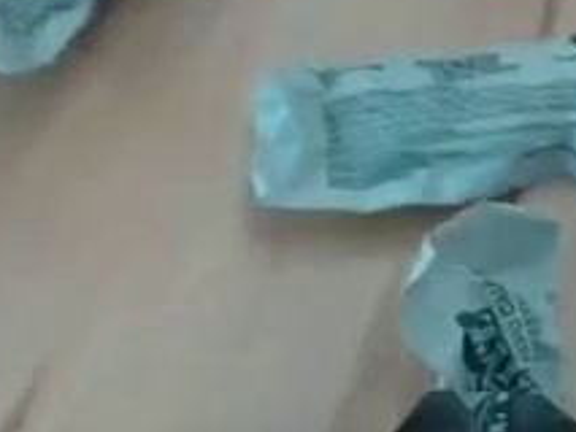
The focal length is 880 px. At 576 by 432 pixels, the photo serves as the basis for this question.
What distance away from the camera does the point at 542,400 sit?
100 mm

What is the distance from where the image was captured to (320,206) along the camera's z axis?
4.58 inches

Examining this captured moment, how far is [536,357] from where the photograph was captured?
0.356 feet

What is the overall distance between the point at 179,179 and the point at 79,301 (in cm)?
2.2

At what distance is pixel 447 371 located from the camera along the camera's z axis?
109 mm

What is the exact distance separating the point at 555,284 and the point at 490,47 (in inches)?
1.67

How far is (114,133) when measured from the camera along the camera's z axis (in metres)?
0.132

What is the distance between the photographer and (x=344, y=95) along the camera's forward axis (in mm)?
125

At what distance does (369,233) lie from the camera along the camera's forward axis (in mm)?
122

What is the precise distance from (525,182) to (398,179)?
0.75 inches

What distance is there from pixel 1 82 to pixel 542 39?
0.271ft

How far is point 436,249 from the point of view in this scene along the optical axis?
11.4 centimetres

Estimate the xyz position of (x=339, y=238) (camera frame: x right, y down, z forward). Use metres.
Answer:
(0.008, 0.003, 0.122)

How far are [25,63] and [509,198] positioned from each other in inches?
2.74

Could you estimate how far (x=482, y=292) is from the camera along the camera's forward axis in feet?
0.366

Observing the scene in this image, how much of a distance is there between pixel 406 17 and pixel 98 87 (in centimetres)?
4.9

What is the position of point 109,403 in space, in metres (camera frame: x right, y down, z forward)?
(-0.022, 0.024, 0.113)

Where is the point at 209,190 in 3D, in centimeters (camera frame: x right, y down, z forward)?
(-1.0, -0.3, 12.7)
